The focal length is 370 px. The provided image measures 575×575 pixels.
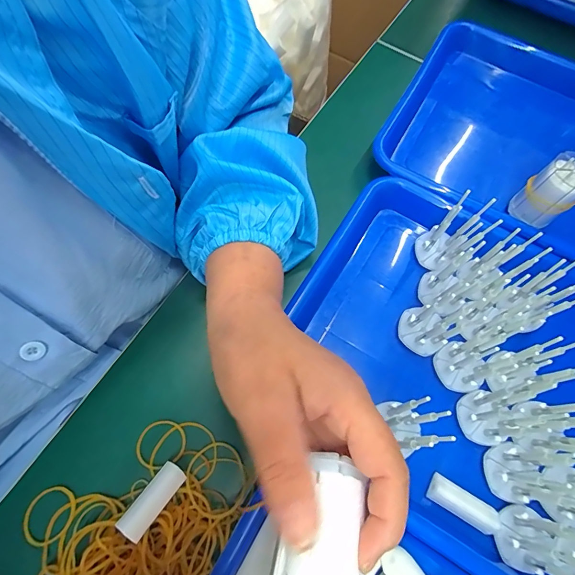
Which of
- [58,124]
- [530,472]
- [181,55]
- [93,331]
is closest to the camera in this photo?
[58,124]

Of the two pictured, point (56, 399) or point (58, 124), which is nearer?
point (58, 124)

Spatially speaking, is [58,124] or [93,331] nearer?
[58,124]

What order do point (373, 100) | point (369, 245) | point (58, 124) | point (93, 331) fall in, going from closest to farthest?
point (58, 124) → point (93, 331) → point (369, 245) → point (373, 100)

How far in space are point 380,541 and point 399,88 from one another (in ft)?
1.433

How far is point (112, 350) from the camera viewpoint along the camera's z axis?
0.294 m

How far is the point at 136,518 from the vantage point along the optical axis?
9.11 inches

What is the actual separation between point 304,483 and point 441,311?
21.0 cm

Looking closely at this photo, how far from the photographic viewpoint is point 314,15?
1.378ft

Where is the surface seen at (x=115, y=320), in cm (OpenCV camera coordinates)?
(-11.3, 2.2, 24.6)

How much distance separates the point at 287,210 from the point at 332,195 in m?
0.136

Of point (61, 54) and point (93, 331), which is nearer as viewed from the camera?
point (61, 54)

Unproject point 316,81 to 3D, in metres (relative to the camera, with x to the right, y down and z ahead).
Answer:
(0.042, -0.297, 0.537)

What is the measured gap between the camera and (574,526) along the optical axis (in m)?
0.246

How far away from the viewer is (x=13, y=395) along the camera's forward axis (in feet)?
0.702

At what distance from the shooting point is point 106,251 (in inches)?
8.59

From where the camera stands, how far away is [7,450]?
25.4 cm

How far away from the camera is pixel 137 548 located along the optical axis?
0.230 meters

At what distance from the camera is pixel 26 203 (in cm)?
17.1

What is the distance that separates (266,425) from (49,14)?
18.9 centimetres

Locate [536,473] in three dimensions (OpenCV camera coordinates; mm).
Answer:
(171, 128, 257)

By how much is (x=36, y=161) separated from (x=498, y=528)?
344mm

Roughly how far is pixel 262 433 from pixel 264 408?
10 mm
